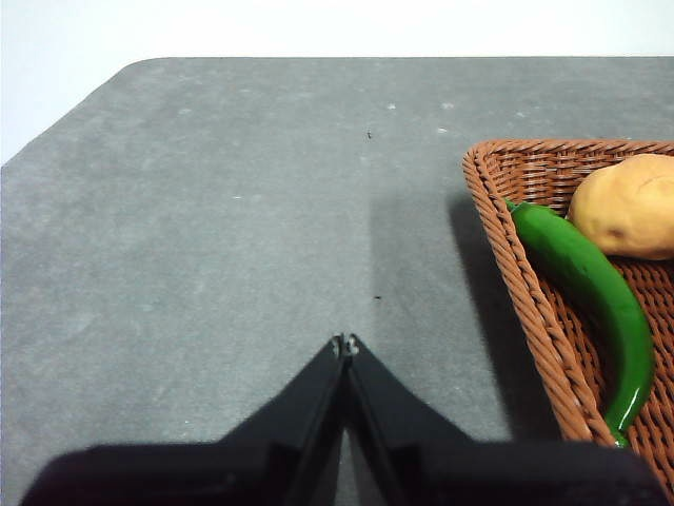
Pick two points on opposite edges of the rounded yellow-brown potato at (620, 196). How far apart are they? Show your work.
Real span ~ 5.9 cm
Edges: (620, 162), (620, 254)
Apparent span = 254 - 162 = 92 px
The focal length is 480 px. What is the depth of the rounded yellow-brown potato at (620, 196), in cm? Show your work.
Distance from the camera = focal length * real span / apparent span = 480 * 5.9 / 92 = 30.8 cm
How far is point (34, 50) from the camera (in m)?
0.68
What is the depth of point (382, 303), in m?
0.29
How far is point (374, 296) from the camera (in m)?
0.30
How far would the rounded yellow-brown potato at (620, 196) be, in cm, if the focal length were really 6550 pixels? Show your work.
Distance from the camera = focal length * real span / apparent span = 6550 * 5.9 / 92 = 420.1 cm
